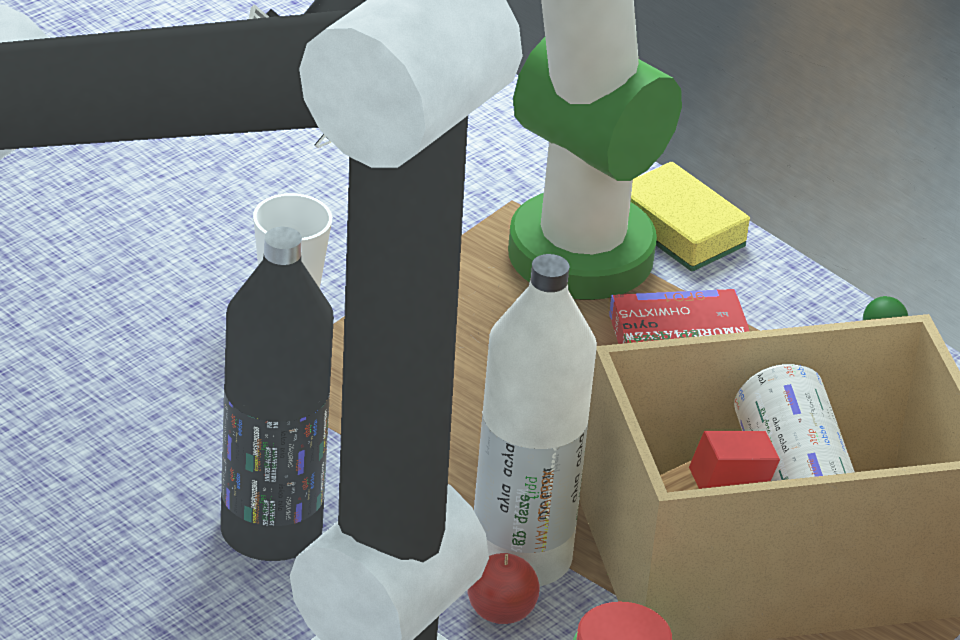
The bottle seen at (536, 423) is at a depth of 2.77 metres.
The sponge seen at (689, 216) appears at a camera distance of 3.25 metres.
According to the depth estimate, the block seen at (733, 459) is 2.78 metres from the camera.
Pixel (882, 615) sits 2.86 metres from the camera.
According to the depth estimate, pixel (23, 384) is 3.04 metres from the camera.
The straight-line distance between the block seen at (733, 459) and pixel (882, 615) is 0.21 metres.
